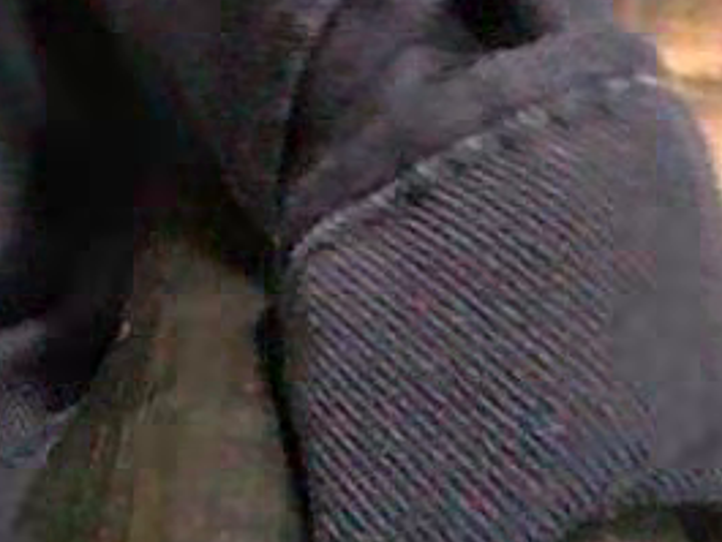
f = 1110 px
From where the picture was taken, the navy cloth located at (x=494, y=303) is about 63 mm away.
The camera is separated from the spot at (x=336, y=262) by 65 mm.
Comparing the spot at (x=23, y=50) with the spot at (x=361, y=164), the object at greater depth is the spot at (x=23, y=50).
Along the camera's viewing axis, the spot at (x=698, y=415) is 63 mm out.
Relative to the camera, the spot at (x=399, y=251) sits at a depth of 64 mm.
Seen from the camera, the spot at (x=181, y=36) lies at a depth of 80 mm.
